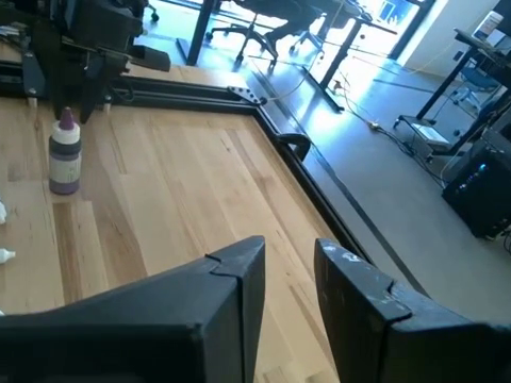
Sideways move to line up with the pink pointed cap, please. (Unit: cm) Tell me briefly.
That's 21.4 cm left.
For this image, determine the depth of the pink pointed cap. (Unit: cm) Tell me briefly.
Its depth is about 35.9 cm.
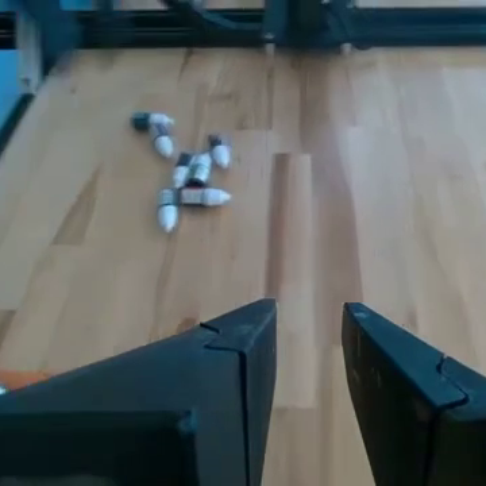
Sideways move to line up with the small bottle at (197, 196), please. (Unit: cm) Tell me briefly.
That's 8.7 cm left.
For this image, determine the depth of the white-capped bottle at (220, 150). (Unit: cm) Tell me briefly.
Its depth is about 47.8 cm.
